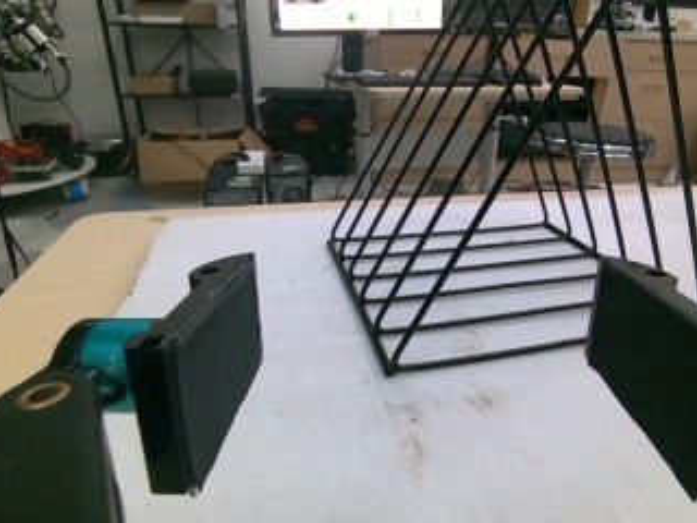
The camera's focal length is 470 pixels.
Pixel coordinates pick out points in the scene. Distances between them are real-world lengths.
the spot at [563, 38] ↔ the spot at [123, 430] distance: 207.3 centimetres
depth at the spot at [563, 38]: 179.2 centimetres
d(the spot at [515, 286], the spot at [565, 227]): 13.1 centimetres
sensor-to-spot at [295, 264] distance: 33.8 centimetres
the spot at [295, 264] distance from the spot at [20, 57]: 263.2 centimetres
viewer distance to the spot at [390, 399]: 21.4 centimetres
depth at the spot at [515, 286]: 30.2 centimetres
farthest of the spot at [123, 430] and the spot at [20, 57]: The spot at [20, 57]
